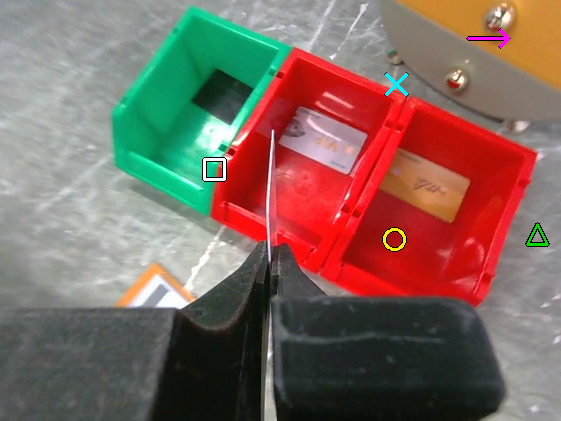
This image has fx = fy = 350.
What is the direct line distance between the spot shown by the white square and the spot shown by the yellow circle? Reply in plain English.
The segment joining the spot shown by the white square and the spot shown by the yellow circle has a length of 193mm.
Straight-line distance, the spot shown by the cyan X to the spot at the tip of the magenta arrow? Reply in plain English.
The estimated distance from the spot at the tip of the magenta arrow to the spot shown by the cyan X is 136mm.
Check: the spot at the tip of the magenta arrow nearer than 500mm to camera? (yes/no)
Yes.
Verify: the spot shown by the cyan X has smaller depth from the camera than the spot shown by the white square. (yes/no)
No.
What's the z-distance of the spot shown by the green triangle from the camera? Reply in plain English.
The spot shown by the green triangle has a depth from the camera of 350mm.
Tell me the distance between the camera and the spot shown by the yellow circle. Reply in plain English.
In this image, the depth of the spot shown by the yellow circle is roughly 353mm.
